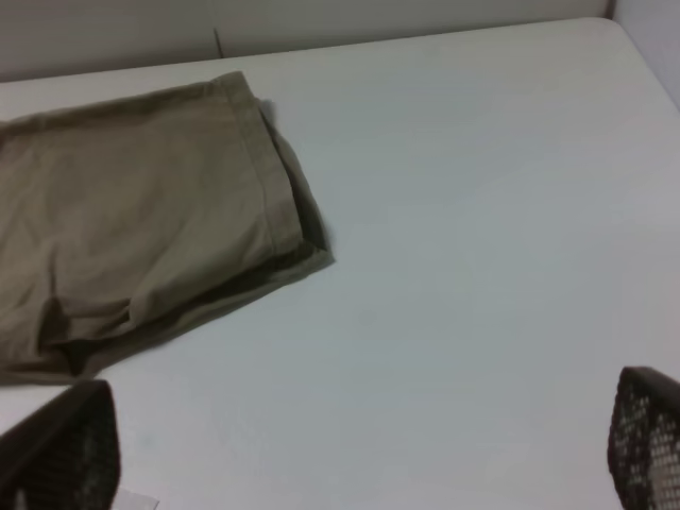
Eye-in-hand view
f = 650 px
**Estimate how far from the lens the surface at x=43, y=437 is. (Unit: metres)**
About 0.102 m.

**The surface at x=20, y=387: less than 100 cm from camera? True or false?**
True.

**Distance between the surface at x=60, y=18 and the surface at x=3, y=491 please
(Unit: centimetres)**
About 72.2 cm.

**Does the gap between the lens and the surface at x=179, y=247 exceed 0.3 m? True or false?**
True.

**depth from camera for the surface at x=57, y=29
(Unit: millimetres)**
About 712 mm.

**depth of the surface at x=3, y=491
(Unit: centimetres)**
About 9.0 cm.

